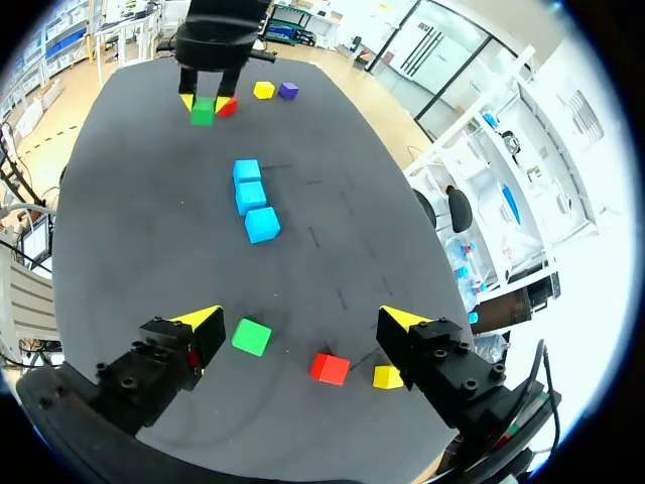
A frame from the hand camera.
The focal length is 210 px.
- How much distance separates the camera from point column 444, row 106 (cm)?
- around 223 centimeters
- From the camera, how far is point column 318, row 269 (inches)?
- around 11 inches
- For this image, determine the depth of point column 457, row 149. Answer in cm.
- around 109 centimeters
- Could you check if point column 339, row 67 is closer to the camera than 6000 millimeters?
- yep
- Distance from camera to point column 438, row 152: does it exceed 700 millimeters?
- yep
